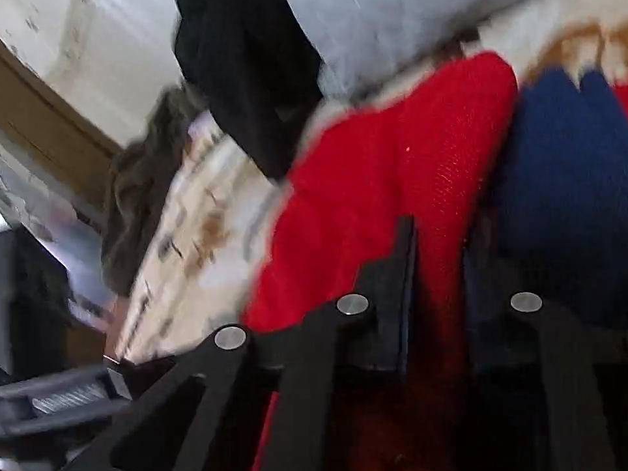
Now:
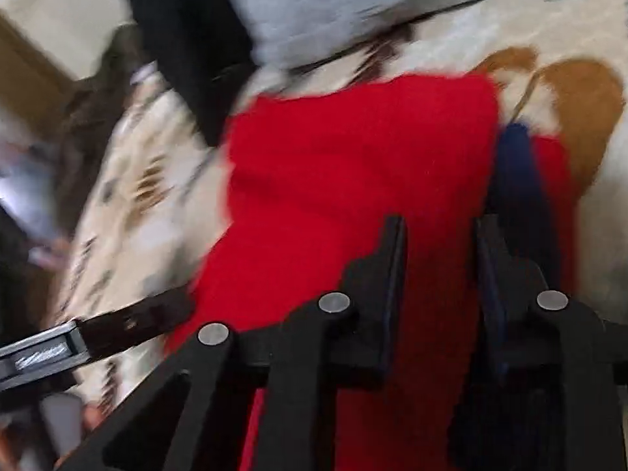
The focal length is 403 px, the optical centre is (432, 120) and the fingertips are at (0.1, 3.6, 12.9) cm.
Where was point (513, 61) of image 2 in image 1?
[577, 32]
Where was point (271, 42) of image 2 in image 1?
[339, 61]
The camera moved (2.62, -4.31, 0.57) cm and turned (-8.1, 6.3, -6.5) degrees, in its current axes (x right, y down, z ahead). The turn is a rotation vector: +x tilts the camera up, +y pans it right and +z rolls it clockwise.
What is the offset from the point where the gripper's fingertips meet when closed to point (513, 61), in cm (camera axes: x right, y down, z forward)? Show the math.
Match in image 1: (577, 32)
Lens distortion: small
With the camera's turn undone = (577, 32) rotated by (8.1, -6.3, 6.5) degrees = (545, -11)
Disparity in y = -11 - 61 = -72 px
Pixels from centre = -11 - 120 = -131 px
Depth = (focal length · move down - pixels from centre · move ahead) / disparity = (403 · (-4.31) - (-131) · 0.57) / (-72) = (-1736.93 - (-74.67)) / (-72) = -1662.26 / (-72) = 23.1 cm
Right of the camera = (x - centre x) · depth / focal length = (513 - 432) · 23.1 / 403 = 4.6 cm
Down from the camera = (y - centre y) · depth / focal length = (61 - 120) · 23.1 / 403 = -3.4 cm
From the fingertips = (right, down, depth) - fingertips = (4.6, -3.4, 23.1) - (0.1, 3.6, 12.9) = (4.5, -7.0, 10.2) cm
Between the fingers? no
